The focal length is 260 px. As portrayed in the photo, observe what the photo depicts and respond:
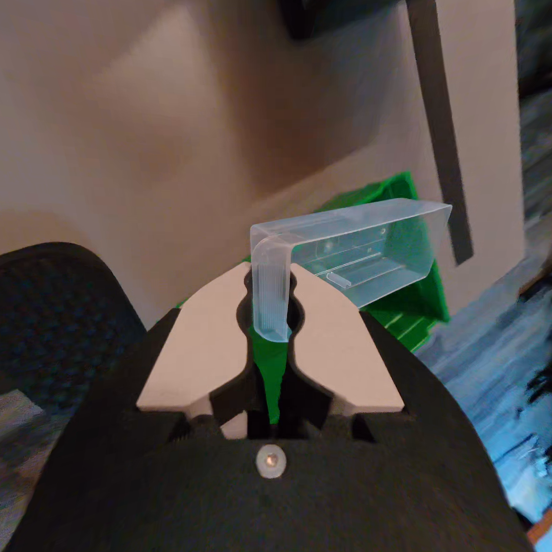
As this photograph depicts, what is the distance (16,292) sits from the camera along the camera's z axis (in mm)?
230

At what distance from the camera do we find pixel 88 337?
10.22 inches

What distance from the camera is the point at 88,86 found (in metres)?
0.232

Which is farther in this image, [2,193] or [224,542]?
[2,193]

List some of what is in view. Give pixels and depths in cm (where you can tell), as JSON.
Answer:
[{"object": "cabinet", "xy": [299, 6], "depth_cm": 25.8}, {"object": "white desk", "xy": [163, 126], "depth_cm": 26.1}, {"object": "clear plastic drawer", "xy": [372, 249]}, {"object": "green bin", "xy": [429, 295], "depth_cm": 34.0}]

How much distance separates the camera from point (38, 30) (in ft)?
0.699

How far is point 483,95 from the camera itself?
1.344ft

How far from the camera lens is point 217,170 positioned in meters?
0.289

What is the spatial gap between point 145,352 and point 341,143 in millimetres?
349

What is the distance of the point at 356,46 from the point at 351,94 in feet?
0.162

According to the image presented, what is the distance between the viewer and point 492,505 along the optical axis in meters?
0.047

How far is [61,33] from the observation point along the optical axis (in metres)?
0.219

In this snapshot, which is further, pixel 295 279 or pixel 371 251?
pixel 371 251

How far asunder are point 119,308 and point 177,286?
6.3cm

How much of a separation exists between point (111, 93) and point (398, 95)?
343mm

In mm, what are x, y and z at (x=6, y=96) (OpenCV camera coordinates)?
(-224, -148, 214)

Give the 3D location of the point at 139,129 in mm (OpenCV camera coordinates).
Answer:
(-134, -143, 254)

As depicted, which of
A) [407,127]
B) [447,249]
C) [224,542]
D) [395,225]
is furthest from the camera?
[447,249]
